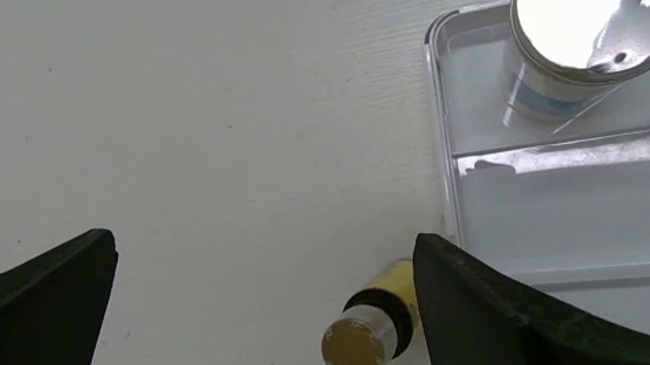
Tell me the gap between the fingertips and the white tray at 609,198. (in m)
0.262 m
